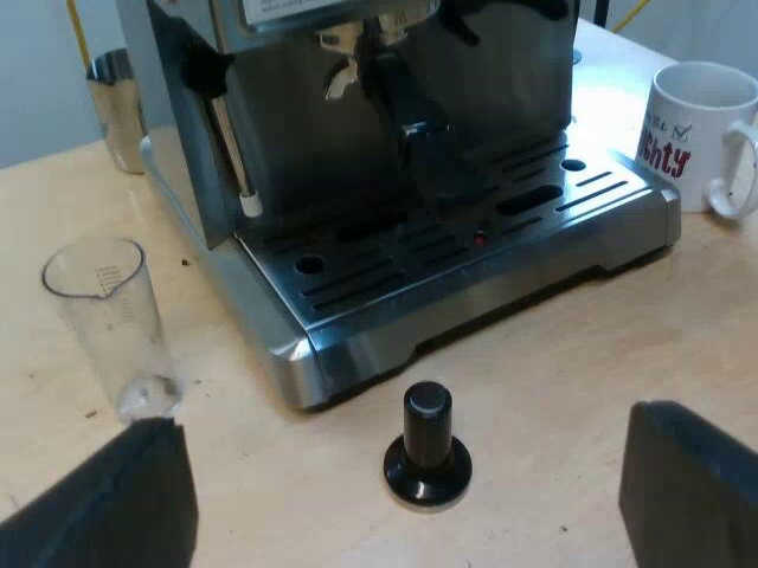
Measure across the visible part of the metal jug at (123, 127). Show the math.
Actual size ≈ 10.4 cm
Edge pixels: (103, 54), (137, 174)
Apparent size = √((137 − 103)² + (174 − 54)²) = 125 px
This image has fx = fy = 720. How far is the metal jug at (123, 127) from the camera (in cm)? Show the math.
Distance = focal length × actual size ÷ apparent size = 720 × 10.4 ÷ 125 = 59.9 cm
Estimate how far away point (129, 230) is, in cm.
59.4
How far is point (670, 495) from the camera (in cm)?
10.3
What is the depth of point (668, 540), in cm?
10.4
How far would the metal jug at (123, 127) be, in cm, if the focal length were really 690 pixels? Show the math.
Distance = focal length × actual size ÷ apparent size = 690 × 10.4 ÷ 125 = 57.4 cm
